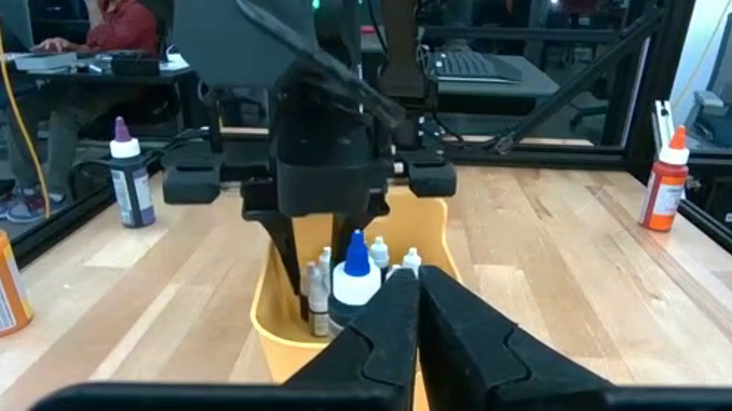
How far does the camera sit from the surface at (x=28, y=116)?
around 209.9 centimetres
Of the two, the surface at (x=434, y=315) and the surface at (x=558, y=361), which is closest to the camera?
the surface at (x=558, y=361)
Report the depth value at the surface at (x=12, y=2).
around 228.3 centimetres
